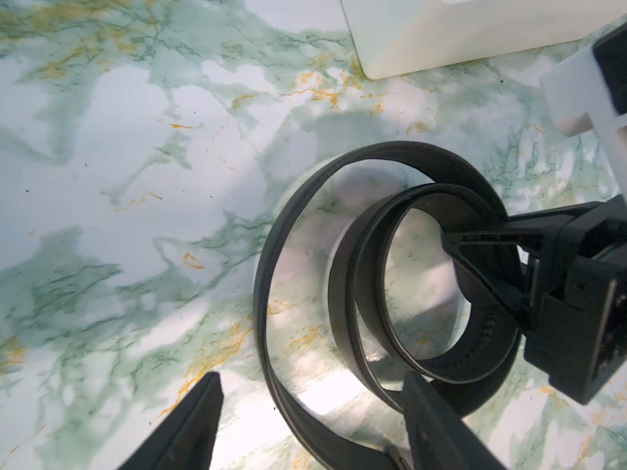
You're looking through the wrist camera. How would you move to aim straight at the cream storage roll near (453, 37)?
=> right 9.7 centimetres / up 11.3 centimetres
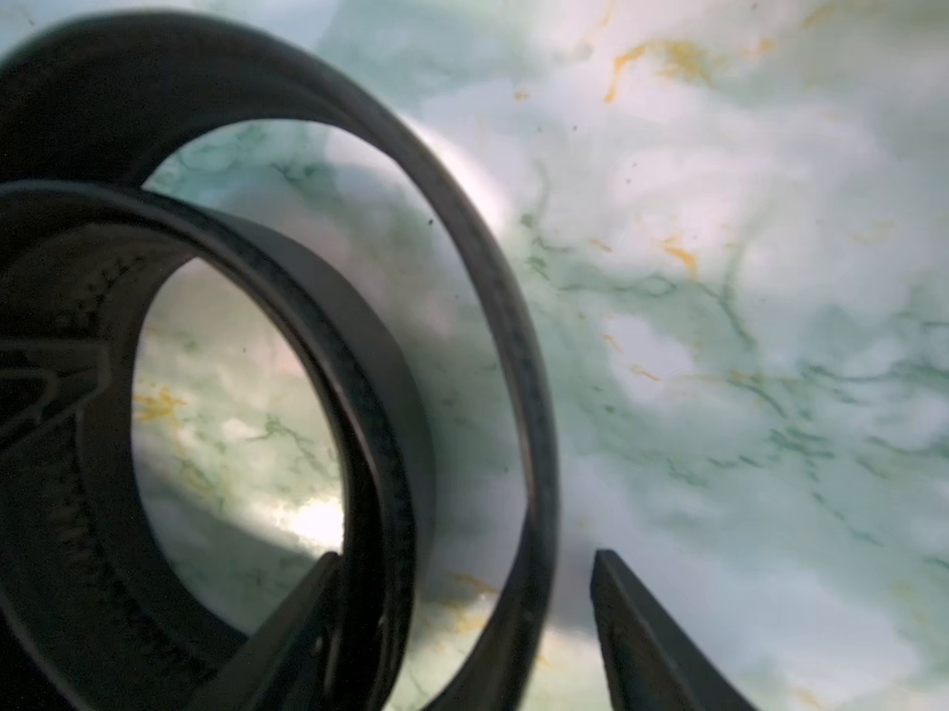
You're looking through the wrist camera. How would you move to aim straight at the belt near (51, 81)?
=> left 9.6 centimetres / up 9.8 centimetres
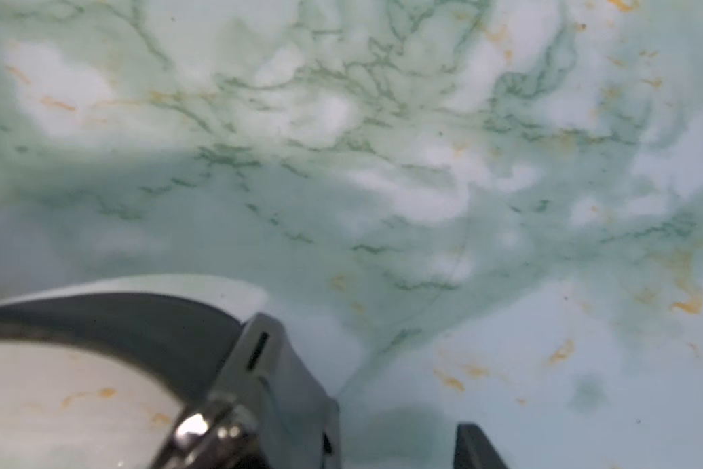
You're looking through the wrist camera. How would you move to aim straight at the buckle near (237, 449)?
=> left 1.6 centimetres / up 3.0 centimetres
